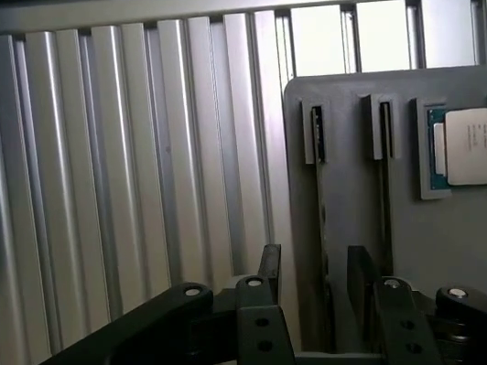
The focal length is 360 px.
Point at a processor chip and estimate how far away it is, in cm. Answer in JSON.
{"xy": [481, 149], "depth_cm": 20.0}
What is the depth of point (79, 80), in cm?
22.1
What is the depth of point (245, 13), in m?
0.220
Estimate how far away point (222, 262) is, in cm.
22.5
